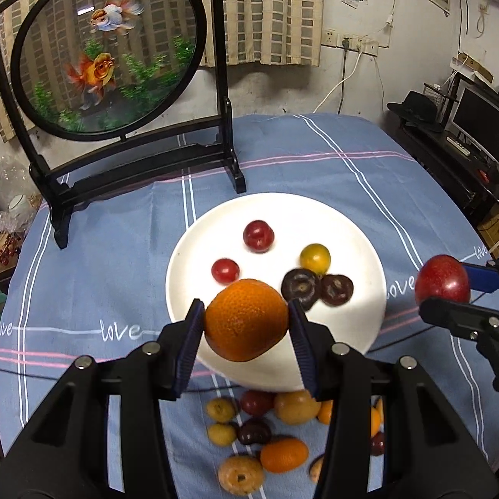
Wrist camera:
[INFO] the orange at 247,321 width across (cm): 4
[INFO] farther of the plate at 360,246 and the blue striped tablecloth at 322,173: blue striped tablecloth
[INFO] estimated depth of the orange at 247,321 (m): 0.10
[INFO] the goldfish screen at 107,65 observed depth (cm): 22
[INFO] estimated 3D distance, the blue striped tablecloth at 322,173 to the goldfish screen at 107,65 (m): 0.40
